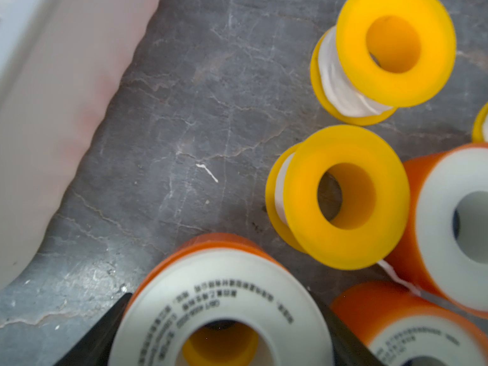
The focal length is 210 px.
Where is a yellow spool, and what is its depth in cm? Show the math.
Location: (350, 242)
Endpoints: (308, 253), (373, 133)
Span in the image = sqrt((373 - 308)**2 + (253 - 133)**2) = 136 px
Actual span ~ 5.7 cm
Distance = focal length * actual span / span in the image = 210 * 5.7 / 136 = 8.8 cm
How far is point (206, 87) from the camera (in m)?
0.118
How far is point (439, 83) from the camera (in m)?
0.098
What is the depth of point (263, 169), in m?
0.116
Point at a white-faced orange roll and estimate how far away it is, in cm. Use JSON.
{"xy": [460, 254], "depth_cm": 9.3}
